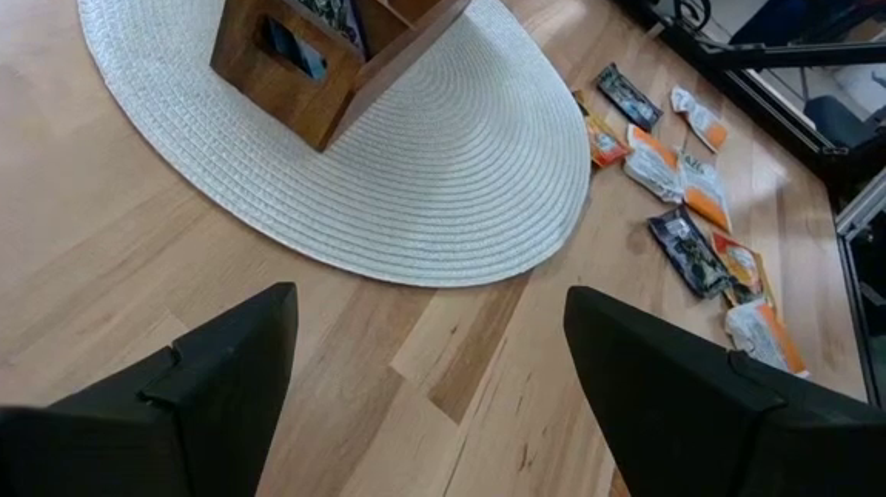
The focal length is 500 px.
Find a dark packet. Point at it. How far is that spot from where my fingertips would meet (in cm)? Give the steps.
Where the fingertips would meet: at (443, 312), depth ≈ 11.0 cm
Dark packet: at (695, 260), depth ≈ 40.1 cm
Forward = object depth - fingertip depth = 40.1 - 11.0 = 29.1 cm
Right of the fingertips ≈ 23.2 cm
Down from the fingertips ≈ 1.0 cm
Distance = sqrt(forward^2 + right^2 + down^2) = sqrt(29.1^2 + 23.2^2 + 1.0^2) = 37.2 cm
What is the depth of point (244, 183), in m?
0.25
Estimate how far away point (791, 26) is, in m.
0.63
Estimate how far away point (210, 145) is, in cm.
25.3
